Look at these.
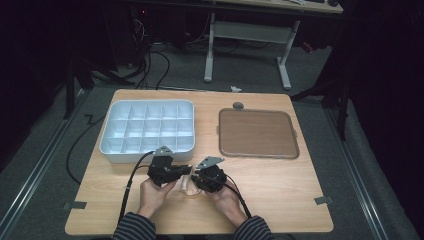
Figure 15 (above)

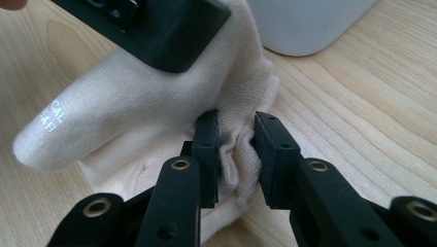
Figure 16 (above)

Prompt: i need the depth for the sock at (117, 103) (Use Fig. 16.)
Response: 7.0 cm

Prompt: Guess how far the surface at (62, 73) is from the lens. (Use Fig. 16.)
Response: 14.6 cm

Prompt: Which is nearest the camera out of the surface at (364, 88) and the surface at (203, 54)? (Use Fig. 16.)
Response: the surface at (203, 54)

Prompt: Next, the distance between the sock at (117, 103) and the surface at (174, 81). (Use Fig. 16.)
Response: 1.9 cm

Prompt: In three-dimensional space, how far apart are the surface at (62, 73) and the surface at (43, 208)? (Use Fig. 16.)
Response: 8.5 cm

